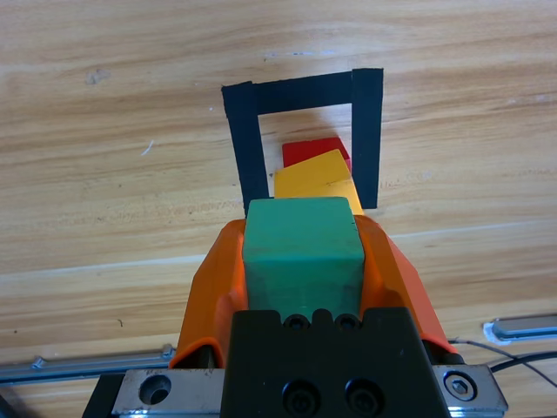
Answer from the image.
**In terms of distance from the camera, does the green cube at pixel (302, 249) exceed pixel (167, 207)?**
No.

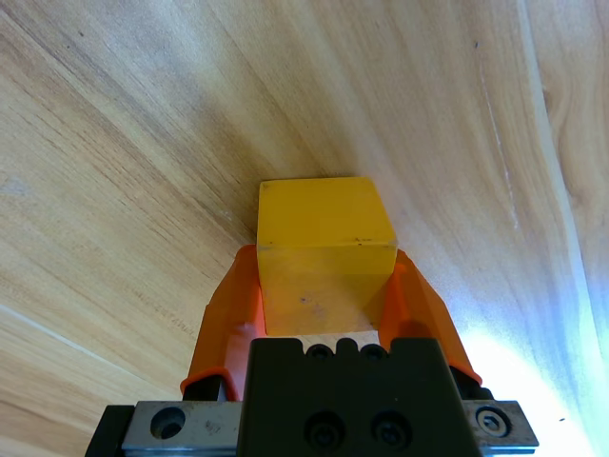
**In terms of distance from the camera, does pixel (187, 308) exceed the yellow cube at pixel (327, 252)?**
Yes.

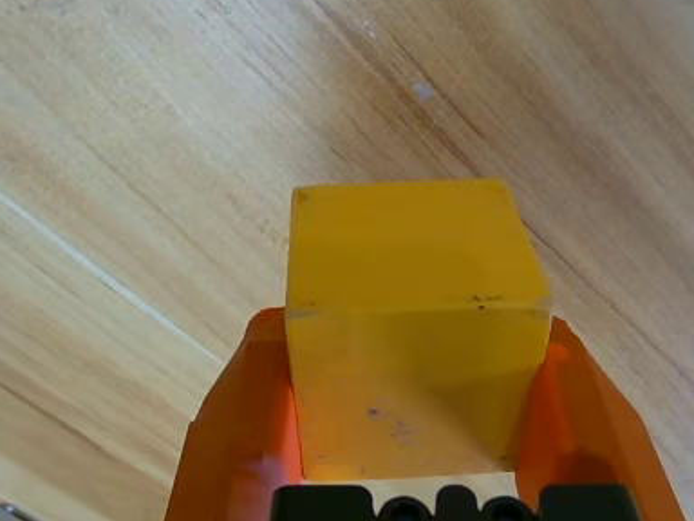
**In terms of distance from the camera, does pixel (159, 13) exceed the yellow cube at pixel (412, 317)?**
Yes.

